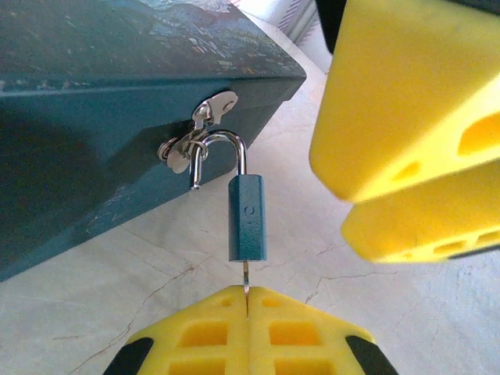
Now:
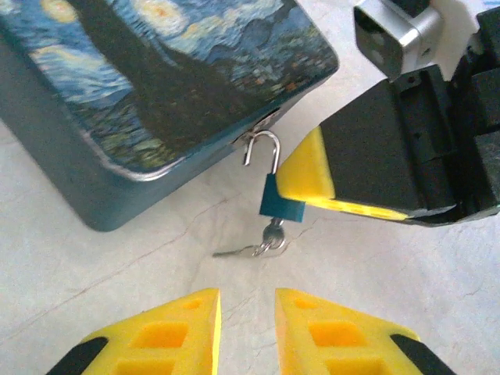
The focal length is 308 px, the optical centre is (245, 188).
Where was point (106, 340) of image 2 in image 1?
on the gripper
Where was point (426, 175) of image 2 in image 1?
out of view
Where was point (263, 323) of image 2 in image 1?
out of view
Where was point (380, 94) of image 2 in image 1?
moved
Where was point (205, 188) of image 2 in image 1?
[159, 253]
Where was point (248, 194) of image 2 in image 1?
[223, 256]
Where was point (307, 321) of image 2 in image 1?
on the gripper
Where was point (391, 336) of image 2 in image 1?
on the gripper
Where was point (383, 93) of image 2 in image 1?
moved
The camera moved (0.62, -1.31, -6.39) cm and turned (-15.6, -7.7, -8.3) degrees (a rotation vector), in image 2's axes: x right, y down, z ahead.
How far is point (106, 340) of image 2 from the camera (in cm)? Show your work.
Same point in image 1: it moves with the camera, so can't triangulate
Depth by eye: about 6.2 cm
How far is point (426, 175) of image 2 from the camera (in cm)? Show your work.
Same point in image 1: out of view, so can't triangulate
Depth by eye: about 12.4 cm
